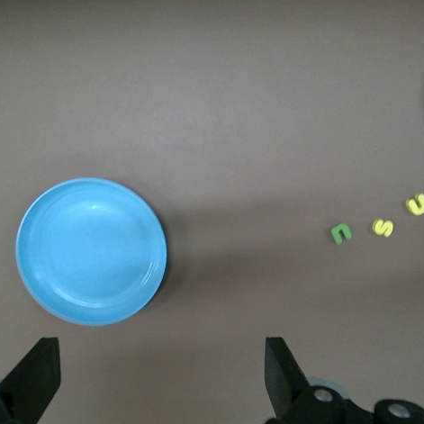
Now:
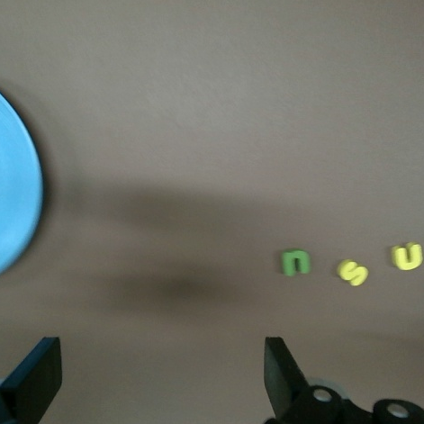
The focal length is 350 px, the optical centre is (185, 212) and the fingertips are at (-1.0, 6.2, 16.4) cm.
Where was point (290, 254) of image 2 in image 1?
[335, 228]
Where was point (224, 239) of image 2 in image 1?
[287, 231]
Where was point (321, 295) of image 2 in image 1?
[366, 250]
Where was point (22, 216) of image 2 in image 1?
[155, 248]
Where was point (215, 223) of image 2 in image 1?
[277, 222]
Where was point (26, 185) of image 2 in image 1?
[152, 228]
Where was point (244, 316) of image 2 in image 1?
[317, 282]
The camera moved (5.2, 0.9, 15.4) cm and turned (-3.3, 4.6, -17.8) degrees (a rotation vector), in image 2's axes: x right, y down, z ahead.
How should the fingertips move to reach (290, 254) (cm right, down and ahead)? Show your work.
Same point in image 1: (335, 228)
Lens distortion: small
Without the rotation = (335, 228) rotated by (3.3, -4.6, 17.8) degrees = (294, 247)
Shift in y = 247 - 254 = -7 px, too small to triangulate
Estimated depth ≈ 33.0 cm
Right of the camera = (x - centre x) · depth / focal length = (290 - 185) · 33.0 / 350 = 9.9 cm
Down from the camera = (y - centre y) · depth / focal length = (254 - 212) · 33.0 / 350 = 4.0 cm
Offset = (right, down, depth) - fingertips = (9.9, 4.0, 33.0) - (-1.0, 6.2, 16.4) = (10.9, -2.2, 16.6) cm
Is that point where the fingertips would close? no
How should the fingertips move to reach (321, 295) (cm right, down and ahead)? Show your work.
Same point in image 1: (366, 250)
Lens distortion: small
Without the rotation = (366, 250) rotated by (3.3, -4.6, 17.8) degrees = (315, 276)
Shift in y = 276 - 295 = -19 px
Pixels from centre = 276 - 212 = 64 px
Depth = (focal length · move down - pixels from centre · move ahead) / shift = (350 · 0.9 - 64 · 15.4) / (-19) = (315 - 985.6) / (-19) = -670.6 / (-19) = 35.3 cm
Right of the camera = (x - centre x) · depth / focal length = (321 - 185) · 35.3 / 350 = 13.7 cm
Down from the camera = (y - centre y) · depth / focal length = (295 - 212) · 35.3 / 350 = 8.4 cm
Offset = (right, down, depth) - fingertips = (13.7, 8.4, 35.3) - (-1.0, 6.2, 16.4) = (14.7, 2.2, 18.9) cm
Is that point where the fingertips would close? no
